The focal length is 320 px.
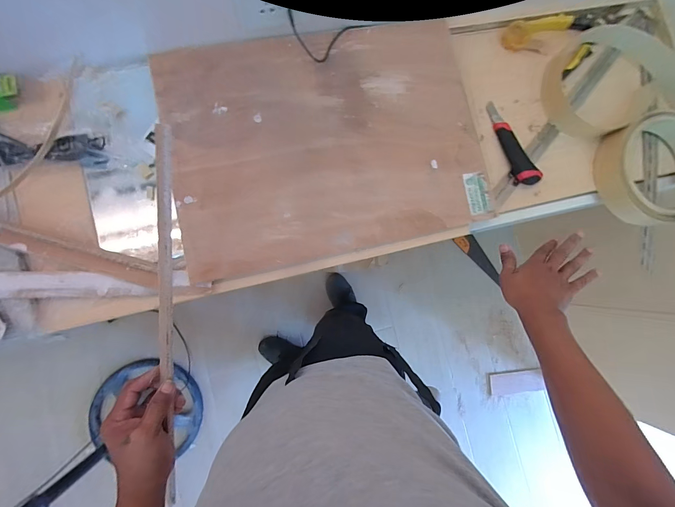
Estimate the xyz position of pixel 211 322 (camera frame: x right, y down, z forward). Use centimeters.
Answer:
(-52.0, 28.7, 130.5)

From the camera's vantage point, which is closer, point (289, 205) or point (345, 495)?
point (345, 495)

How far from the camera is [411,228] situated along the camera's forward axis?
1.817ft

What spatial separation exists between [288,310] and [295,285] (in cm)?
11.1

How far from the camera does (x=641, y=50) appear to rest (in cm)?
66.2

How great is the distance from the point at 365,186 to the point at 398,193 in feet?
0.197

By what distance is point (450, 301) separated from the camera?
55.52 inches

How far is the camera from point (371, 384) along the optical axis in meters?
0.394

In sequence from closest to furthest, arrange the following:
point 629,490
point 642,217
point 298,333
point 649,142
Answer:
1. point 629,490
2. point 642,217
3. point 649,142
4. point 298,333

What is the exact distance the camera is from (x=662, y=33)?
672 mm

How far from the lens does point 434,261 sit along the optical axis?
4.609 feet

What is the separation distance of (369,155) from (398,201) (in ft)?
0.320

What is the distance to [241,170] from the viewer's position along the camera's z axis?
0.531m

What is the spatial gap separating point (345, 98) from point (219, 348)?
1124 mm

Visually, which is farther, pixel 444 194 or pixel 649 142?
pixel 649 142

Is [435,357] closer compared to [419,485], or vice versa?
[419,485]

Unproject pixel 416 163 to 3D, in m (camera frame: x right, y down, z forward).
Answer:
(0.142, -0.162, 0.568)

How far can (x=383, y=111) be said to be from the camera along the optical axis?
1.851ft

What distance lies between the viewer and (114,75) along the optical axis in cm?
55.1

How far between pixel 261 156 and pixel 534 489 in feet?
5.385

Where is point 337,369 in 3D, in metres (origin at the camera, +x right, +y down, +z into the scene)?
(0.000, 0.165, 0.448)

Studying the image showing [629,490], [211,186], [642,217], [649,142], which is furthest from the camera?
[649,142]

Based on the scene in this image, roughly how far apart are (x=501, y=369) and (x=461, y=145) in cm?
118.1
